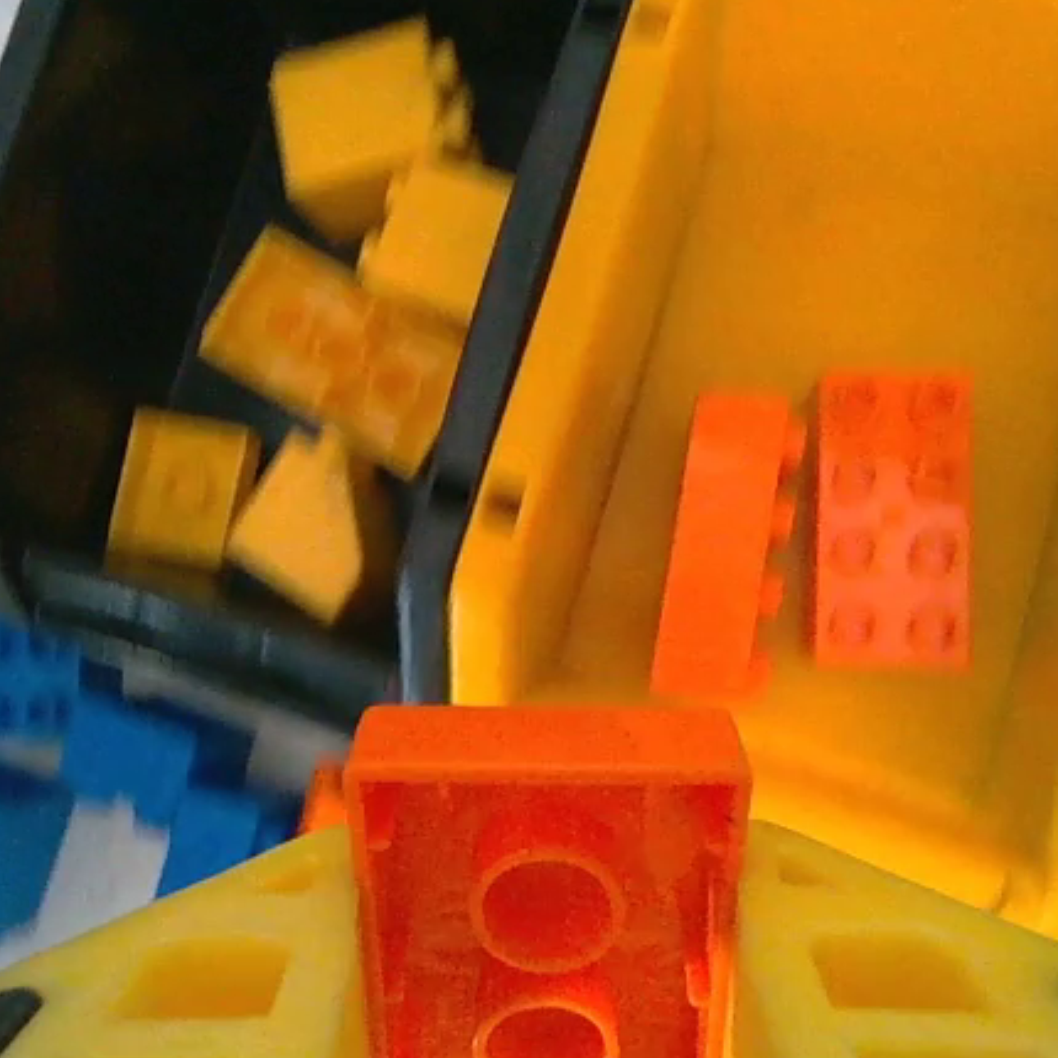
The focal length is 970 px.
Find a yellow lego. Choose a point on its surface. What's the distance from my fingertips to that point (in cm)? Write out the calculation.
Where the fingertips would meet: at (545, 882), depth ≈ 9.3 cm
Yellow lego: at (370, 102), depth ≈ 22.4 cm
Forward = object depth − fingertip depth = 22.4 − 9.3 = 13.1 cm
Right of the fingertips ≈ -3.9 cm
Down from the fingertips ≈ -13.2 cm
Straight-line distance = √(forward² + right² + down²) = √(13.1² + (-3.9)² + (-13.2)²) = 19.0 cm
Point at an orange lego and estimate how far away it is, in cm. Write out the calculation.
Location: (549, 852)
Opposite edges: (360, 905), (734, 905)
Size in the image = 734 − 360 = 374 px
True size ≈ 3.0 cm
Distance from the camera = focal length × true size ÷ size in the image = 970 × 3.0 ÷ 374 = 7.8 cm
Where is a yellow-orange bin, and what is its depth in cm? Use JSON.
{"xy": [1014, 156], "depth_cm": 20.7}
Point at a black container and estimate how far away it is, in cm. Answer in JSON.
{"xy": [116, 188], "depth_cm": 21.9}
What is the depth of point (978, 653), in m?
0.215
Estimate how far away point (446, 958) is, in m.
0.083
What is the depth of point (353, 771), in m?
0.075
